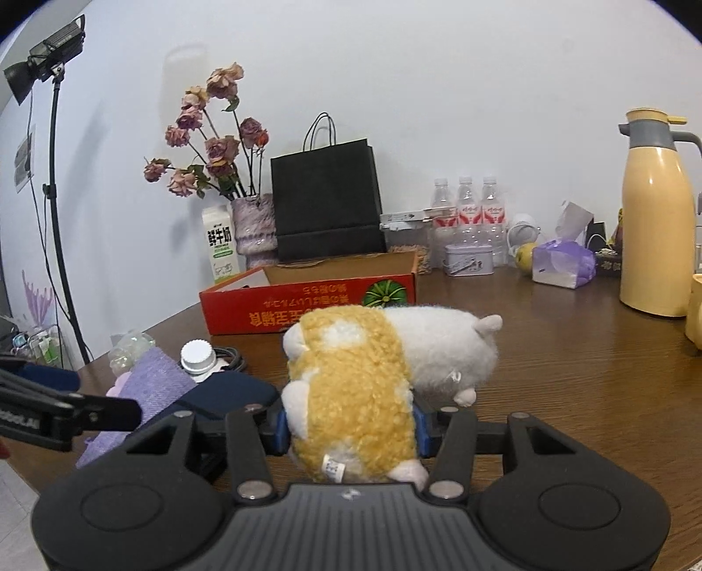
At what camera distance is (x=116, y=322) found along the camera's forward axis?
3.793 ft

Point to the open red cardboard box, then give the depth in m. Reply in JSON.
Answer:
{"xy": [263, 307], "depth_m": 0.456}

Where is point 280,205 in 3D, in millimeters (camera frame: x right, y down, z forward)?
(-177, -273, 756)

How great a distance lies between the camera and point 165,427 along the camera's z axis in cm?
7.6

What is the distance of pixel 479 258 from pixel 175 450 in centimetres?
70.4

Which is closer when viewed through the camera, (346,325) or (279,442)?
(279,442)

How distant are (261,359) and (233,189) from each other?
22.33 inches

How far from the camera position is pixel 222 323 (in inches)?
18.94

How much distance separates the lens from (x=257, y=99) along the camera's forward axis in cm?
76.8

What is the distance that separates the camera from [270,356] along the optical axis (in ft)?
1.274

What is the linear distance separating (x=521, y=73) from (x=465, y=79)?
0.168 metres

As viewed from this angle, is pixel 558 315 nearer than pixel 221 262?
Yes

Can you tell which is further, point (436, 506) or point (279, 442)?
point (279, 442)

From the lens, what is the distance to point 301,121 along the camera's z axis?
0.772 m

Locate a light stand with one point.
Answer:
[57, 219]

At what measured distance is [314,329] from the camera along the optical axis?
0.478 ft

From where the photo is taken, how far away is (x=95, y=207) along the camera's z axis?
3.303 ft

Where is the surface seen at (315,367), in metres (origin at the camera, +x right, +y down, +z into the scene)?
(-0.014, 0.019, 0.123)

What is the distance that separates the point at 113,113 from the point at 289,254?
106.2cm
